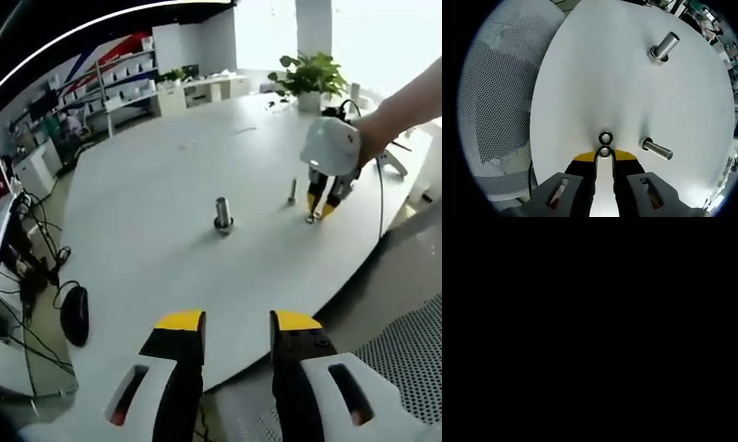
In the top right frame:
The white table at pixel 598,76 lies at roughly 5.3 inches from the camera.
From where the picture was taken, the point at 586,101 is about 5.2 inches away.
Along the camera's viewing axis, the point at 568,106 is 5.2 inches out.
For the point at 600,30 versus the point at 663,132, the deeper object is the point at 600,30.
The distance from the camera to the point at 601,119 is 5.1 inches.
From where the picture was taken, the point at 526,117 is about 5.4 inches away.
